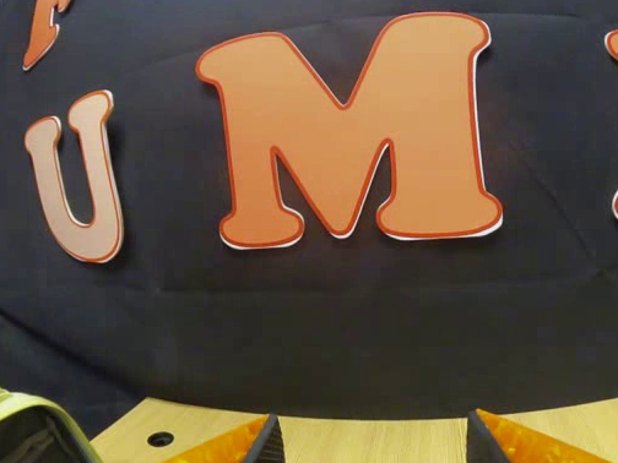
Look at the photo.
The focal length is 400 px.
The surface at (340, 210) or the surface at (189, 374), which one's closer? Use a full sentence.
Of the surface at (189, 374) and the surface at (340, 210), the shallower in depth is the surface at (340, 210).
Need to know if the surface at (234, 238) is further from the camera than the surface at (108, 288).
no
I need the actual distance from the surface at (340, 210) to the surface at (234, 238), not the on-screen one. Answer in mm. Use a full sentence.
distance from the surface at (340, 210) to the surface at (234, 238) is roughly 142 mm
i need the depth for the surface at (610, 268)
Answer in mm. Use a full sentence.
The distance between the camera and the surface at (610, 268) comes out to 384 mm.
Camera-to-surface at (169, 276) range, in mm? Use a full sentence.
In camera coordinates, the surface at (169, 276) has a depth of 535 mm.
